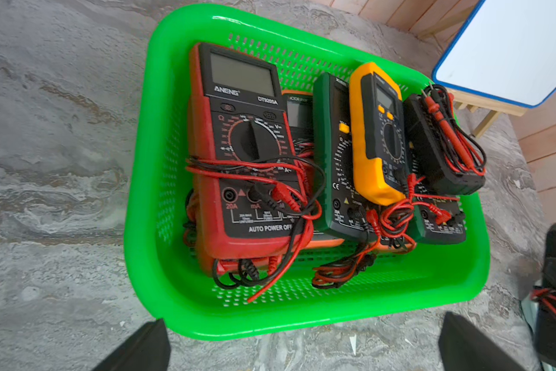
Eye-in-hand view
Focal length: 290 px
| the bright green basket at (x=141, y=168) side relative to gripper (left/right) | Left |
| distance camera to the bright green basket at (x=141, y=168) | 19.8 cm |
